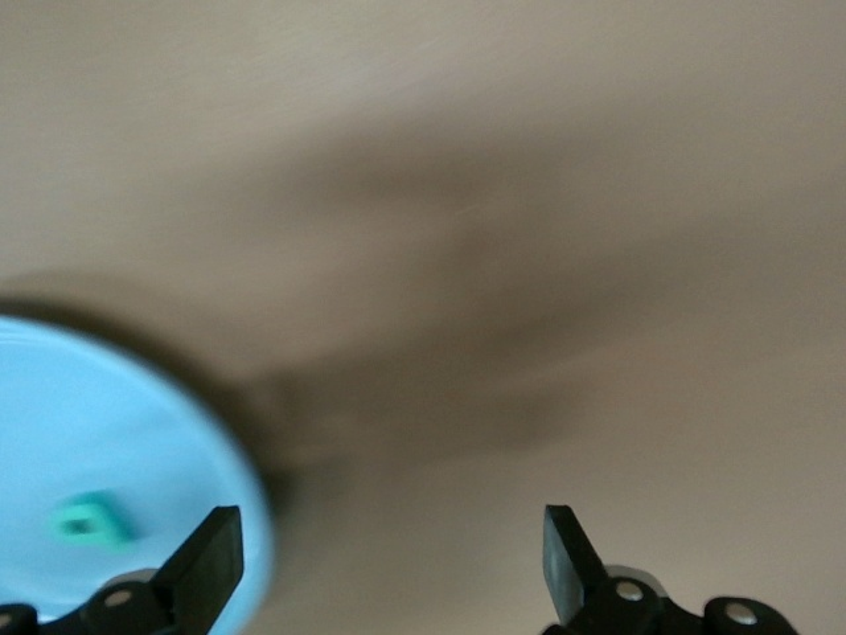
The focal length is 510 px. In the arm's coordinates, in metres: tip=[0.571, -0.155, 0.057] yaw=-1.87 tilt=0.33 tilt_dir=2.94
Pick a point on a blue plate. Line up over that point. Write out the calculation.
Blue plate: pixel (106, 423)
Spot straight below the gripper: (397, 408)
Offset right in the picture ~ -0.121 m
Offset up in the picture ~ 0.002 m
Picture right, in the arm's axes = (cos(yaw), sin(yaw)) = (cos(-1.87), sin(-1.87)) = (-0.295, -0.956)
Picture up, in the arm's axes = (-sin(yaw), cos(yaw)) = (0.956, -0.295)
Move = offset right * picture right + offset up * picture up = -0.121 * (-0.295, -0.956) + 0.002 * (0.956, -0.295) = (0.038, 0.115) m
Target = tip + move = (0.571, -0.155) + (0.038, 0.115) = (0.609, -0.040) m
Distance to move = sqrt(0.038**2 + 0.115**2) = 0.121 m
Already lined up (within 0.02 m)? 0.121 >= 0.02, so no
